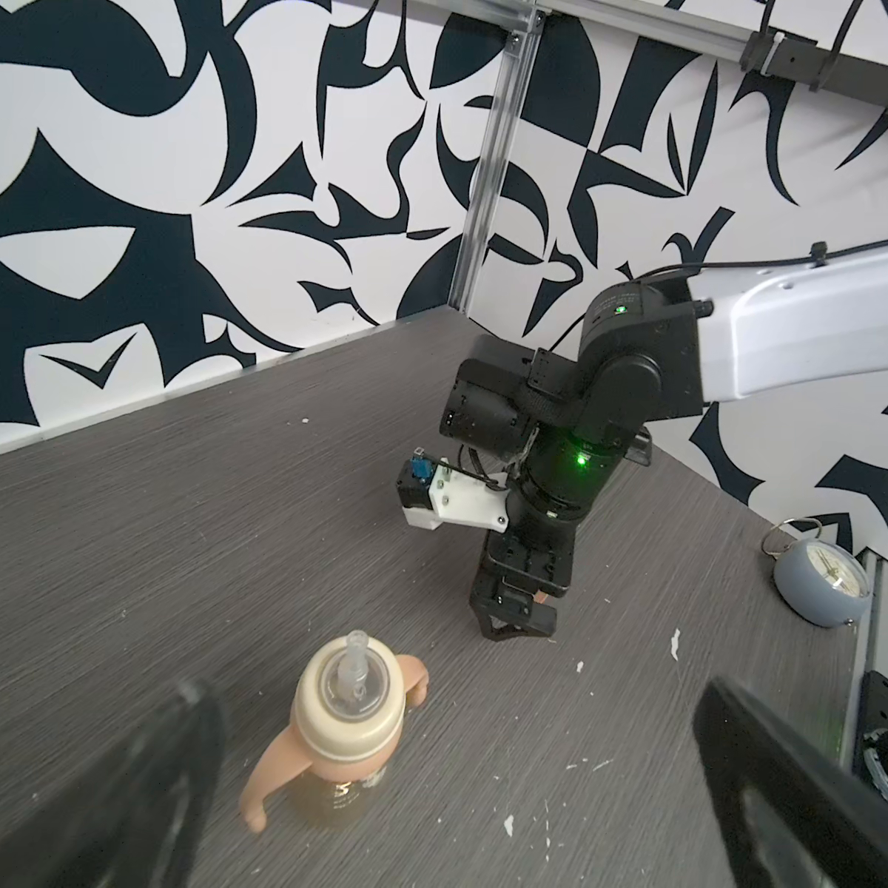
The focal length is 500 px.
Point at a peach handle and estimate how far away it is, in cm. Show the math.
Pixel: (287, 760)
Edge pixels: (243, 817), (301, 741)
Apparent size = √((301 - 243)² + (817 - 741)²) = 96 px
Physical size ≈ 4.9 cm
Depth = focal length × physical size / apparent size = 500 × 4.9 / 96 = 25.5 cm
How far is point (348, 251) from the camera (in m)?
0.706
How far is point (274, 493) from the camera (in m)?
0.506
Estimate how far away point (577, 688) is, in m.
0.429
